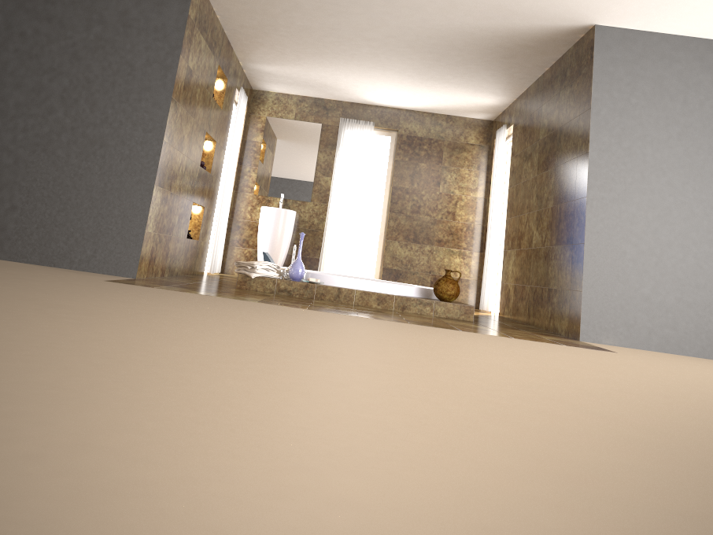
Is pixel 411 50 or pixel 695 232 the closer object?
pixel 695 232

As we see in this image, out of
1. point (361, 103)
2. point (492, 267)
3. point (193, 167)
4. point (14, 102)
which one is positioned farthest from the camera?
point (361, 103)

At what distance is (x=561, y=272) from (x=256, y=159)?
4673mm

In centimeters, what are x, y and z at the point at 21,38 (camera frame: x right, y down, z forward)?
(-274, -182, 523)

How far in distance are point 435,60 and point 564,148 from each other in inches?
67.4

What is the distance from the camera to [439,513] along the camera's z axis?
1.01 meters

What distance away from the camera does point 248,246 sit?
29.8 ft

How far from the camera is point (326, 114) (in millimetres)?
9107

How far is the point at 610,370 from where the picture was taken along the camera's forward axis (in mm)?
3355

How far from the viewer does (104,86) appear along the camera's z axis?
525 centimetres

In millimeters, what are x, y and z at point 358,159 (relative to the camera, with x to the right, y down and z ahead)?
(30, -1429, 9091)

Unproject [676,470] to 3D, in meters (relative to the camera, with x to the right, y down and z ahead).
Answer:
(0.63, 0.38, 1.49)

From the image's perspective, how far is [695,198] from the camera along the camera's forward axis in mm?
5363

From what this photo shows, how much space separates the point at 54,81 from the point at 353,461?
5029mm

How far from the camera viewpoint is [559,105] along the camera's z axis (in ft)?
20.3

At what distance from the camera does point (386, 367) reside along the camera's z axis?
7.79 ft

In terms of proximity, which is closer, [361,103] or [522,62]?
[522,62]

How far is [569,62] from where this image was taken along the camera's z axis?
5968 millimetres

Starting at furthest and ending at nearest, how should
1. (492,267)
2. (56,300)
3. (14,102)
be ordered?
(492,267)
(14,102)
(56,300)

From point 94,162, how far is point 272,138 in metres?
4.05

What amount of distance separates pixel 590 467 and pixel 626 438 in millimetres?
395

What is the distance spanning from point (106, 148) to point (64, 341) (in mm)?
3686
